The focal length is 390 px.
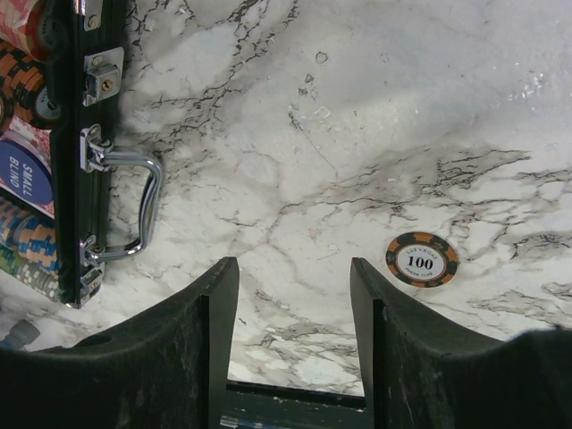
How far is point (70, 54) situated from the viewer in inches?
7.37

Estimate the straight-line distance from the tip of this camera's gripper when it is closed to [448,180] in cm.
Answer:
9.1

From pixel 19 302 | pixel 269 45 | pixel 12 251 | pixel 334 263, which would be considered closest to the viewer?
pixel 269 45

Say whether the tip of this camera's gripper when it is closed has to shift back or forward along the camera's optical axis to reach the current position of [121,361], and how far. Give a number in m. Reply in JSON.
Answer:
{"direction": "back", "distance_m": 0.092}

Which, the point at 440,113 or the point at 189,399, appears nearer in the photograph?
the point at 189,399

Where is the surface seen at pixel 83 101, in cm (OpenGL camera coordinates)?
(-10.3, 5.8, -20.3)

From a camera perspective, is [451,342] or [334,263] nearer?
[451,342]

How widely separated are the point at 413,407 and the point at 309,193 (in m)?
0.167

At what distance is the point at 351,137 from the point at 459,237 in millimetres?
79

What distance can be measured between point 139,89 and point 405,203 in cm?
16.3

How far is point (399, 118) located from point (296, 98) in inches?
2.03

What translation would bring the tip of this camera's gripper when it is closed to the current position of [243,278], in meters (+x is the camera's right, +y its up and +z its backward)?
(-0.036, -0.029, -0.146)

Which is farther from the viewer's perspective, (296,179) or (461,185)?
(296,179)

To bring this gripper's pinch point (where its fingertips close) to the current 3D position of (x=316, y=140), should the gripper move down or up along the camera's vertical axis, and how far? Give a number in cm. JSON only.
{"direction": "up", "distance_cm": 5.8}

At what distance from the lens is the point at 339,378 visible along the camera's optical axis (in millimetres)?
327

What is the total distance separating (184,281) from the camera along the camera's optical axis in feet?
1.083

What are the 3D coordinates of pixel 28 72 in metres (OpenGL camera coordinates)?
(-0.126, 0.069, -0.196)

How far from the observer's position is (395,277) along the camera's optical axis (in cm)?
23.4

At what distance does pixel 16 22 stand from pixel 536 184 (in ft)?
0.783

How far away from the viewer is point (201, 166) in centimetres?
24.5

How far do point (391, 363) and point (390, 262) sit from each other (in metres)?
0.157

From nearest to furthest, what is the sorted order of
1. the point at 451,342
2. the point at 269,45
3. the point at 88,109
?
the point at 451,342
the point at 269,45
the point at 88,109

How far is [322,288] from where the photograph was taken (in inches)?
10.52

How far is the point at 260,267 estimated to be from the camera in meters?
0.281

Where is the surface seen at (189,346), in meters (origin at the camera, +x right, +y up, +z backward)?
(-0.022, -0.029, -0.088)

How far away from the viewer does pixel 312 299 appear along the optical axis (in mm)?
280

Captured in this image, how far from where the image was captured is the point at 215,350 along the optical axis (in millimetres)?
111
